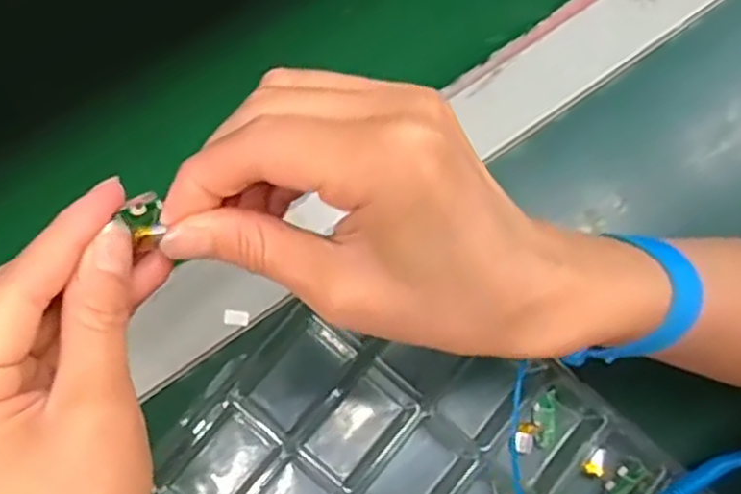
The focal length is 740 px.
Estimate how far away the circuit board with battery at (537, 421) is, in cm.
38.8
